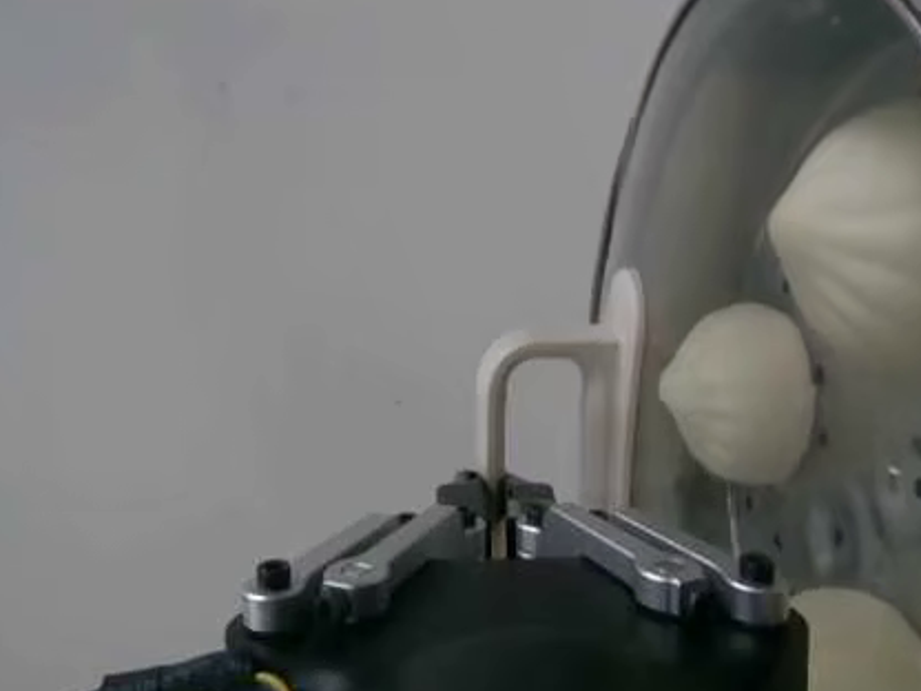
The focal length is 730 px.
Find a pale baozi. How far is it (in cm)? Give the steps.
Position in the image: (736, 382)
Edge pixels: (737, 306), (737, 481)
Size in the image = 481 - 306 = 175 px
Real size ≈ 7.2 cm
Distance from the camera = focal length * real size / size in the image = 730 * 7.2 / 175 = 30.0 cm
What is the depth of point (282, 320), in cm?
54.8
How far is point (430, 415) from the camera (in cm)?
56.1
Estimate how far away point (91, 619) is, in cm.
57.8
